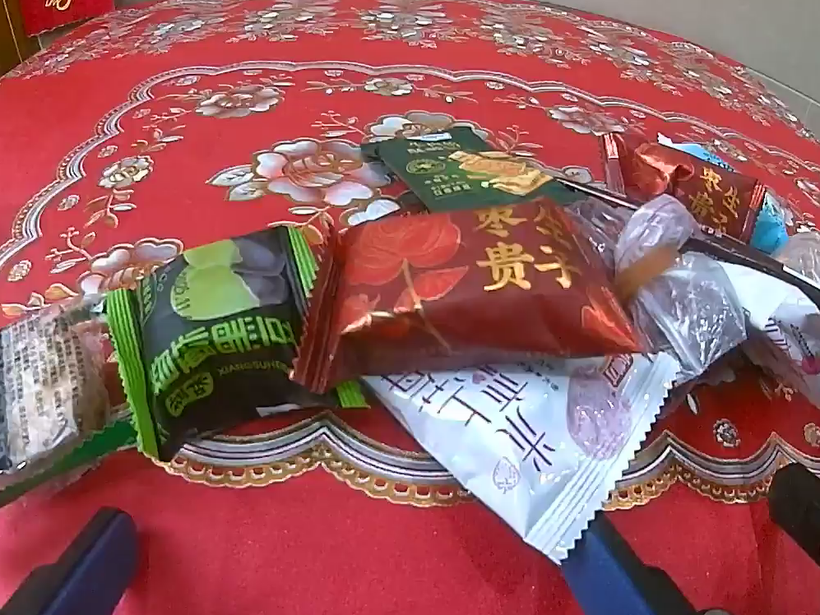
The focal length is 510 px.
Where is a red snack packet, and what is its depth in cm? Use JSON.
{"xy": [466, 288], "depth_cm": 10.0}
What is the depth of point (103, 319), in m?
0.129
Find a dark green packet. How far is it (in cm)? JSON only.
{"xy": [206, 332], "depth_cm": 11.2}
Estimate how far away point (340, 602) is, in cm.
10.5
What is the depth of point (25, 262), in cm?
17.4
